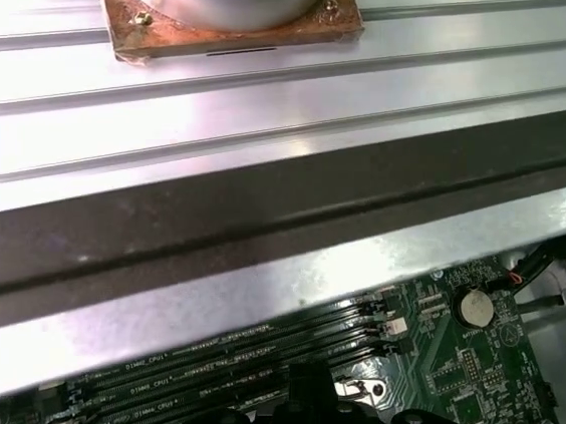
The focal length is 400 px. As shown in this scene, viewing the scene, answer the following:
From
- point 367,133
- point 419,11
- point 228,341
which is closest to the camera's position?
point 228,341

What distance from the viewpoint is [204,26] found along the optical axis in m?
0.24

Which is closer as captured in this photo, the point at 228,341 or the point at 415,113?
the point at 228,341

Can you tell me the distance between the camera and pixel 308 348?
188 millimetres

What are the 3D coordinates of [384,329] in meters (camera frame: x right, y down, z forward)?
(0.049, 0.056, 0.189)

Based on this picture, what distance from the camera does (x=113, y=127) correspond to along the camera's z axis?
223 millimetres

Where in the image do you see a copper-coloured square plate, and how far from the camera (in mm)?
(140,34), 230 mm

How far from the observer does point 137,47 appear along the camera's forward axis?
0.746 feet

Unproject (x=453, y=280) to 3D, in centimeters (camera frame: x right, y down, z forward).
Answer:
(9.4, 3.8, 21.7)

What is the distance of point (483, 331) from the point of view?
213 mm

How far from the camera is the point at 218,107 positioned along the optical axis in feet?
0.79

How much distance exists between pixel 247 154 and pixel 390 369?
14.2 cm

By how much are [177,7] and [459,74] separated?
19.4 cm

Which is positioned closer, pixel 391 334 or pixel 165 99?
pixel 391 334

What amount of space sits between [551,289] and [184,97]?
0.848 ft

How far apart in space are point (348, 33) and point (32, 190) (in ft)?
0.69

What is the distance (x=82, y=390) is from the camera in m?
0.16

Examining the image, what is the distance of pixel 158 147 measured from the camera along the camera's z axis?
22.6 centimetres
